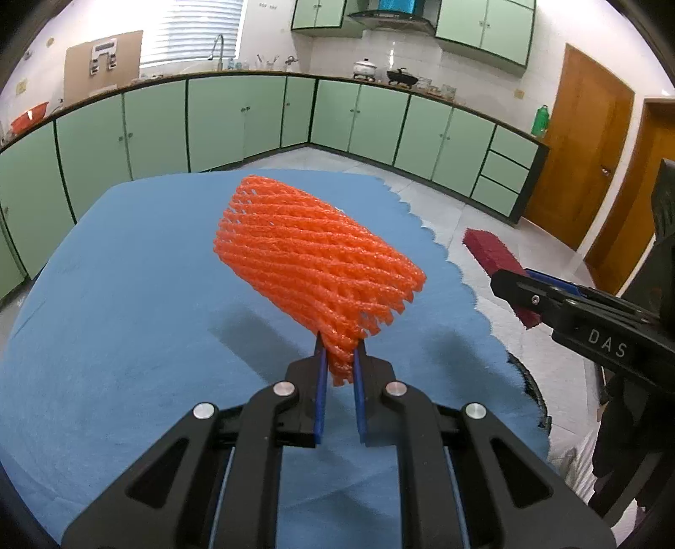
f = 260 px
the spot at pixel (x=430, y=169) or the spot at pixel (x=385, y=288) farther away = spot at pixel (x=430, y=169)
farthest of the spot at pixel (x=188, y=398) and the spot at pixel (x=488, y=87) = spot at pixel (x=488, y=87)
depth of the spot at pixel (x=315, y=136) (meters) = 2.283
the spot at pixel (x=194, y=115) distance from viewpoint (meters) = 1.194
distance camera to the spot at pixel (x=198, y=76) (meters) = 1.041
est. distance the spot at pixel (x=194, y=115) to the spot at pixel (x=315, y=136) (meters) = 1.331
